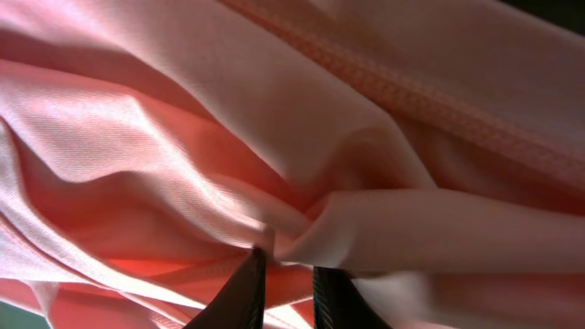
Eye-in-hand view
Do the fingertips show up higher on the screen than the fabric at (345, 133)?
No

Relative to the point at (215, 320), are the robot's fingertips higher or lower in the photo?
Higher

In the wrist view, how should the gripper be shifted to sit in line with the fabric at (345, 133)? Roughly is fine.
Right 1 centimetre; up 5 centimetres

